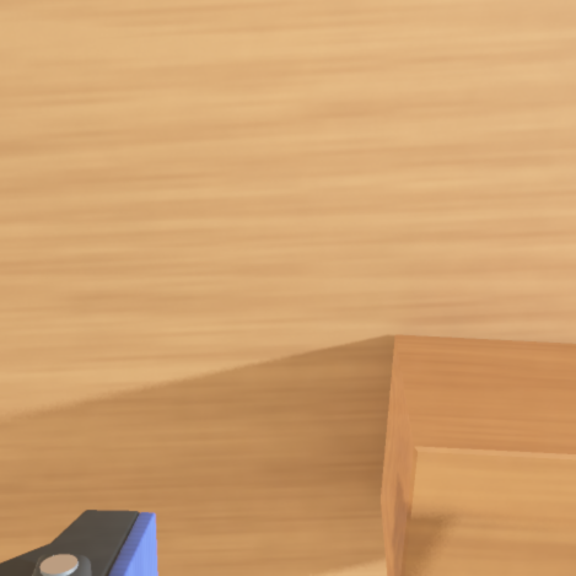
L/R offset from the gripper to the block: 2.3 centimetres right
camera range to the block: 13.0 centimetres
